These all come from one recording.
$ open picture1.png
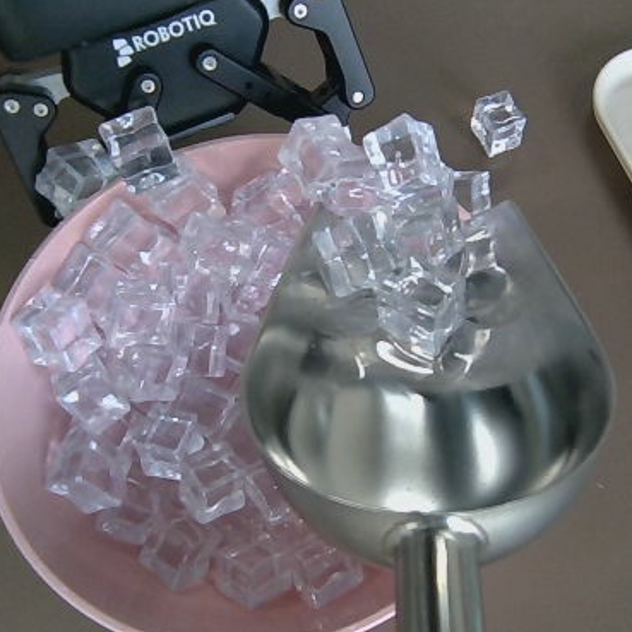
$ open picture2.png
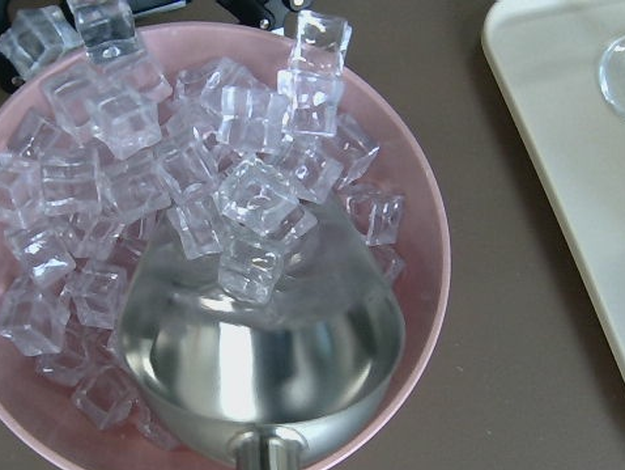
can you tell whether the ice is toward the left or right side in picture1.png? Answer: right
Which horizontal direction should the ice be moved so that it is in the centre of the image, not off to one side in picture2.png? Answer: right
